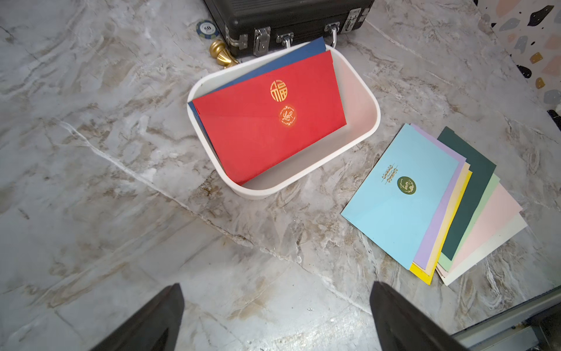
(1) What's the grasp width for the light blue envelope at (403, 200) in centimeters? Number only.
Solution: 11.8
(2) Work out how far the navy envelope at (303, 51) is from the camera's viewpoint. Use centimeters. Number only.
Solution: 27.4
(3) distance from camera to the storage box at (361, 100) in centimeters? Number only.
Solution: 29.5
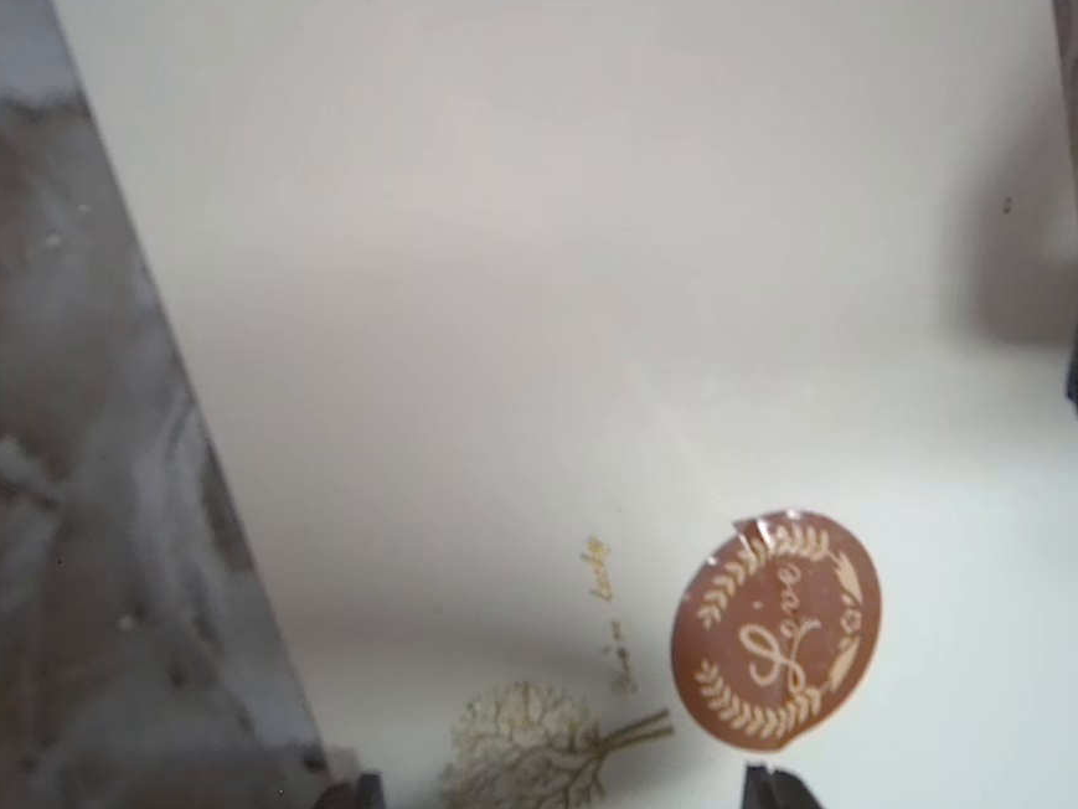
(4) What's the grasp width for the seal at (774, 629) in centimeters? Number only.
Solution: 3.4
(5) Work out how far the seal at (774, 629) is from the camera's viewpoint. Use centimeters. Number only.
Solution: 12.1
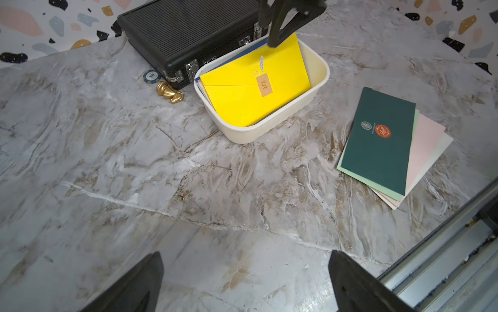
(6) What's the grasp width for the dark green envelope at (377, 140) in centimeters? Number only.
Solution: 11.2
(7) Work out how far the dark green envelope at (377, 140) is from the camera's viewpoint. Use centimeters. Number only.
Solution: 34.2
